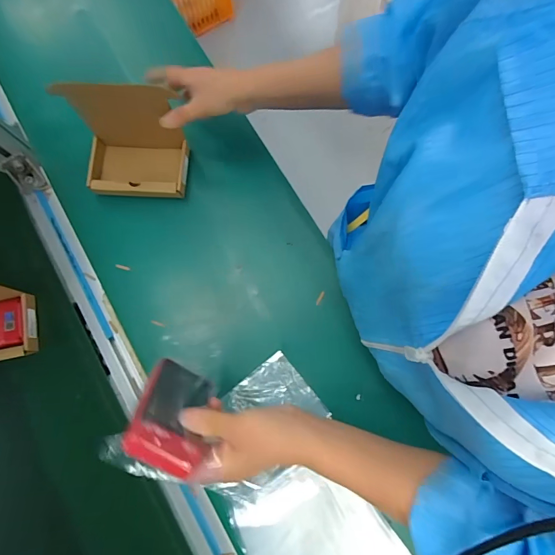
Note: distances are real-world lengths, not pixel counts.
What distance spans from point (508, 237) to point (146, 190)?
46.8 cm

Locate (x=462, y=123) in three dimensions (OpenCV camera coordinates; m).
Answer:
(0.101, -0.084, 0.210)

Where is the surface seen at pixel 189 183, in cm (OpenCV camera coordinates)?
(-13.0, -13.9, 56.6)

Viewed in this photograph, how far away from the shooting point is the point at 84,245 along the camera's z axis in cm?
54.4

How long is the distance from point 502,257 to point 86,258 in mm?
521

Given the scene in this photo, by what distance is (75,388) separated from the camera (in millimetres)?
554

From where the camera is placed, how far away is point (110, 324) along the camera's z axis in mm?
524

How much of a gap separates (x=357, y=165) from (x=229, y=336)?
589 millimetres

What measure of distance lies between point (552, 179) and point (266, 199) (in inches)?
16.74

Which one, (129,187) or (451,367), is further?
(129,187)

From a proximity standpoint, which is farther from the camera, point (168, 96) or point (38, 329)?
point (38, 329)

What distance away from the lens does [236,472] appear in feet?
1.04

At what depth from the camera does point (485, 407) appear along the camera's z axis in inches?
7.23

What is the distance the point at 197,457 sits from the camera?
0.31m

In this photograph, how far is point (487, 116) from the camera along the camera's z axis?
19.7 centimetres

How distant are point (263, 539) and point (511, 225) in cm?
46.4

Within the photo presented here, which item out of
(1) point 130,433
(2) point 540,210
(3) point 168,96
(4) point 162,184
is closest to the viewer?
(2) point 540,210

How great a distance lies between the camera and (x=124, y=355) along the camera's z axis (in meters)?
0.52

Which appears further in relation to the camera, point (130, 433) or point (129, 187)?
point (129, 187)

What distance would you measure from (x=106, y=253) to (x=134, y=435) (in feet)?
1.05

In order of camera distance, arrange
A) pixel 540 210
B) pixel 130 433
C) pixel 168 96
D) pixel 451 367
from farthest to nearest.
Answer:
pixel 168 96 → pixel 130 433 → pixel 451 367 → pixel 540 210

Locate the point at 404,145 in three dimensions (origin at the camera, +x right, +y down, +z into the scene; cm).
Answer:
(8.6, -8.9, 26.1)

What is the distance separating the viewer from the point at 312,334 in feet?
1.65
